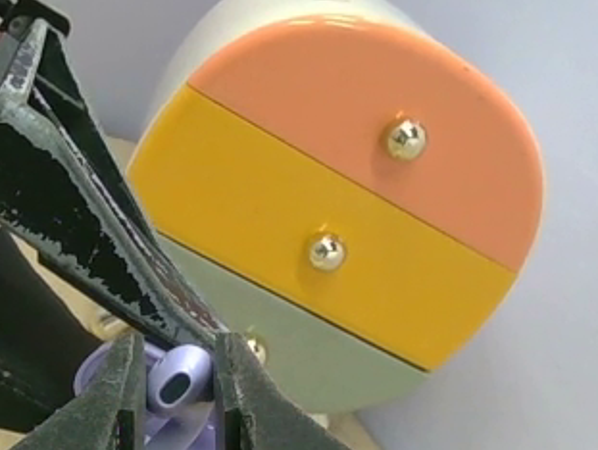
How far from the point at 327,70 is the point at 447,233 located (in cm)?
11.5

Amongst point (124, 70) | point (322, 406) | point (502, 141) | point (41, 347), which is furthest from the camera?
point (124, 70)

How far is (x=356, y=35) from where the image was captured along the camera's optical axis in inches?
15.22

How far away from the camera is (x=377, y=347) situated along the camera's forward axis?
18.28 inches

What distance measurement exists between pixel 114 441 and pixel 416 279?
0.37m

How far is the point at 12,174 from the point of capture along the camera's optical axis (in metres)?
0.13

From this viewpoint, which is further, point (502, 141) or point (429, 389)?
point (429, 389)

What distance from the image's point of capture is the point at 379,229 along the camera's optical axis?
0.43 m

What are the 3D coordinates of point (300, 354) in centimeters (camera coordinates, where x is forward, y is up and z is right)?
(45.7, -7.8, 0.0)

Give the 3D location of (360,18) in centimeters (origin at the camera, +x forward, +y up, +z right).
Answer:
(39.1, 10.3, 2.9)

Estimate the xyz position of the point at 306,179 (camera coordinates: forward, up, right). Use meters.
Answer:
(0.412, 0.024, 0.003)

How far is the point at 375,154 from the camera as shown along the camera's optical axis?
0.41m

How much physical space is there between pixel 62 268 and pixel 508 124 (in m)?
0.31

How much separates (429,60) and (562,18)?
20.9 centimetres

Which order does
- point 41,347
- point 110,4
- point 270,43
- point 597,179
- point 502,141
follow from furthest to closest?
point 110,4 → point 597,179 → point 502,141 → point 270,43 → point 41,347

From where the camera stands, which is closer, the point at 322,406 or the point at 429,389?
the point at 322,406

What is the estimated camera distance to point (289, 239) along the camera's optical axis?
1.396ft

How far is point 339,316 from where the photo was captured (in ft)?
1.48

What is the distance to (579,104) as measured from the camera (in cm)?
54.4

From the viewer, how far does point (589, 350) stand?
518 mm

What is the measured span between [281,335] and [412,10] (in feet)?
1.04

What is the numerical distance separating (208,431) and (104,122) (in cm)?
66.8

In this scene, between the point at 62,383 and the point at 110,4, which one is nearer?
the point at 62,383
